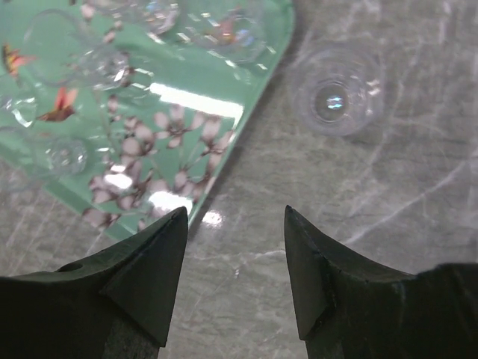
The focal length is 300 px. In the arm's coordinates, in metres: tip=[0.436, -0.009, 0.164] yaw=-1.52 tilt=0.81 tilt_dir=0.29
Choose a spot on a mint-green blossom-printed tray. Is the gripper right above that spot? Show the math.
Mint-green blossom-printed tray: at (160, 149)
Going straight down, the gripper lands at: (278, 182)
Offset right in the image ≈ -0.127 m
Offset up in the image ≈ 0.034 m
Image right, in the arm's axes = (cos(yaw), sin(yaw)) = (cos(-1.52), sin(-1.52)) = (0.051, -0.999)
Image up, in the arm's axes = (-sin(yaw), cos(yaw)) = (0.999, 0.051)
Move = offset right * image right + offset up * image up = -0.127 * (0.051, -0.999) + 0.034 * (0.999, 0.051) = (0.027, 0.129) m
Goal = tip + move = (0.436, -0.009) + (0.027, 0.129) = (0.463, 0.120) m
Distance to move = sqrt(0.027^2 + 0.129^2) = 0.132 m
Lined up (within 0.02 m)? 0.132 >= 0.02, so no
